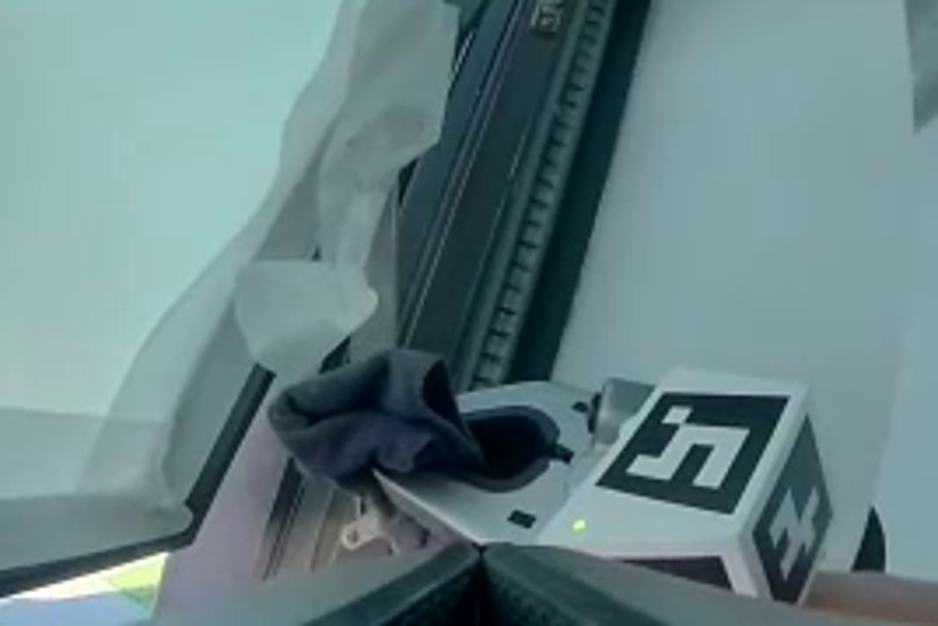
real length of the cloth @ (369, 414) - 7.9 cm
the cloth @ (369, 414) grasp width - 5.3 cm
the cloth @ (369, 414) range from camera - 23.2 cm
